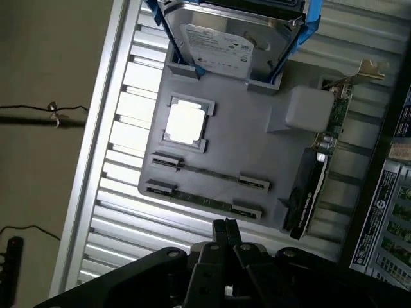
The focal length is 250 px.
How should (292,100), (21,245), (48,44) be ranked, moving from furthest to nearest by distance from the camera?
(21,245) > (48,44) > (292,100)

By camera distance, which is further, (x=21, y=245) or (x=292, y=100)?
(x=21, y=245)

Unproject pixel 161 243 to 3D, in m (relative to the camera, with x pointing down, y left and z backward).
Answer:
(0.117, 0.059, -0.340)

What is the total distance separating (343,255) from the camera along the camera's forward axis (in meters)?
0.31

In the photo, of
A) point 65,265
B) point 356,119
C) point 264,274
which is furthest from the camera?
point 65,265

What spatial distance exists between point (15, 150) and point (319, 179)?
57.63 inches

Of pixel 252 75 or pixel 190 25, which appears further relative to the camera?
pixel 252 75

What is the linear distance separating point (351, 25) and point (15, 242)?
5.362 ft

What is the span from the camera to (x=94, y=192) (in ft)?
1.13

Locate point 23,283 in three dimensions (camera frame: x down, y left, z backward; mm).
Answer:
(659, 945, -1301)

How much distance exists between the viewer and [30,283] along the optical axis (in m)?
1.30

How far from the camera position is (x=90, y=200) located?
34.6 cm

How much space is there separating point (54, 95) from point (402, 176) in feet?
4.41

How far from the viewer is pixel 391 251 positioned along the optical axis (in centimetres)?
27.4

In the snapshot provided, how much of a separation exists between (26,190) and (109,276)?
146.6 centimetres

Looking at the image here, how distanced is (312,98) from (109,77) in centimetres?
26.7

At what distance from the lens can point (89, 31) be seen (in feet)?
3.78

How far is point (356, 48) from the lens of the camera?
0.30m

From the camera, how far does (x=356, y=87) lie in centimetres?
30.5

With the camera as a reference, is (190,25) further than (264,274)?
Yes

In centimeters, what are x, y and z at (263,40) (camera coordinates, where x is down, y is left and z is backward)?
(-8.8, -4.4, -18.9)

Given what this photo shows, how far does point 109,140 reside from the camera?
1.113 feet

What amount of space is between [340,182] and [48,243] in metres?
1.42
